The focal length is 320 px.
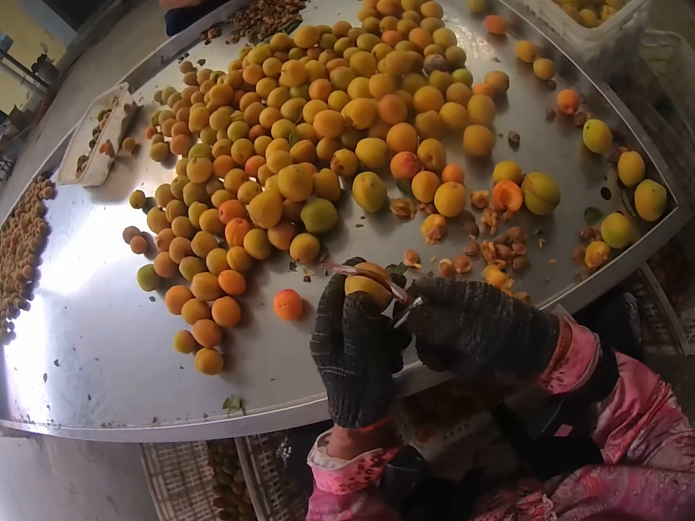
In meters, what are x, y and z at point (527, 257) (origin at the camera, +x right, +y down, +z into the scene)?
(0.226, 0.002, 0.362)

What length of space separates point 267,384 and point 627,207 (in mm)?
560

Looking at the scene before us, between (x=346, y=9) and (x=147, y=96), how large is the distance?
601 millimetres

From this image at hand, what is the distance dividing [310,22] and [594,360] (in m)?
0.791

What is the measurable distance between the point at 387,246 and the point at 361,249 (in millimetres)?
36

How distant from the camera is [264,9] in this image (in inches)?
24.30

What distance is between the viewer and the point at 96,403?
484 millimetres

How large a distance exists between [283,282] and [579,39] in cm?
61.9

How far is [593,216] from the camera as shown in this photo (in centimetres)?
34.0

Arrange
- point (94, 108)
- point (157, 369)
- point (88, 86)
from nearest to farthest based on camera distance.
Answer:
point (157, 369) < point (94, 108) < point (88, 86)

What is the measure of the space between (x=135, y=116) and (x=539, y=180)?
94.8 cm

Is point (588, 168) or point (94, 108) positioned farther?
point (94, 108)

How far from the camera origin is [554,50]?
1.223 feet

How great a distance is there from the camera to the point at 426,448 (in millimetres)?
533

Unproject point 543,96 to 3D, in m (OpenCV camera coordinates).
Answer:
(0.322, -0.249, 0.400)

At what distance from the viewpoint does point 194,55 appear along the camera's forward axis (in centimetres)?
67.7

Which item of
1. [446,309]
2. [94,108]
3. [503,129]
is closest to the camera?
[446,309]

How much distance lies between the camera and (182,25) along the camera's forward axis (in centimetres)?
66.4

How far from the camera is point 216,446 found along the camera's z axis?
2.537 feet

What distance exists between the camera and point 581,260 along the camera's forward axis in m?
0.336

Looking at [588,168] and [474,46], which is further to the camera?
[474,46]

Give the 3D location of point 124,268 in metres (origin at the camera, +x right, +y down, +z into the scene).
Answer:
(-0.455, 0.029, 0.552)

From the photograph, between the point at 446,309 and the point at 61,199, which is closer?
the point at 446,309
